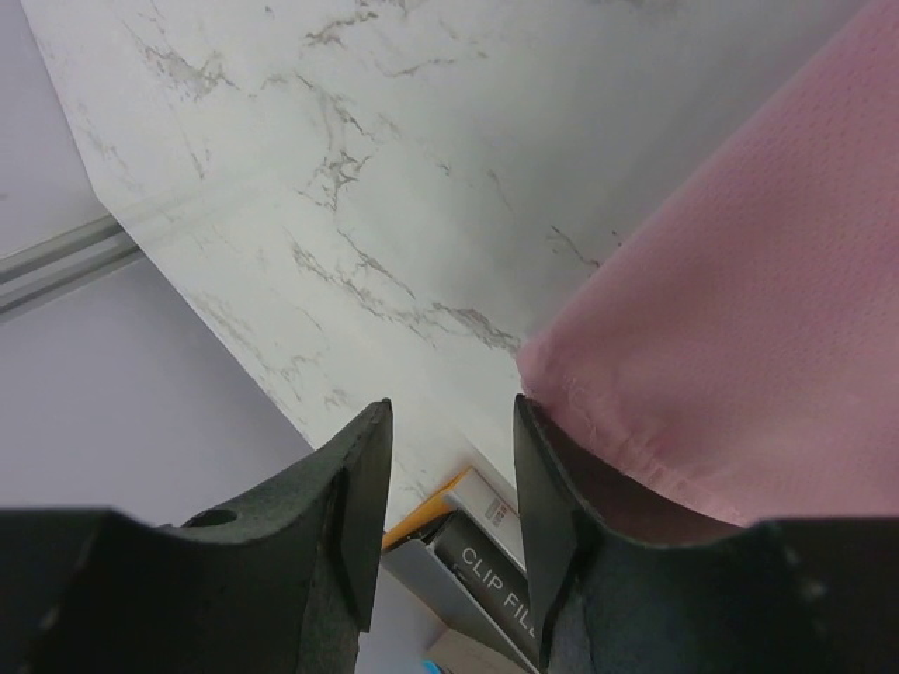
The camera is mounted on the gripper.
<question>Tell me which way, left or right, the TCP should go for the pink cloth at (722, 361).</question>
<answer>right</answer>
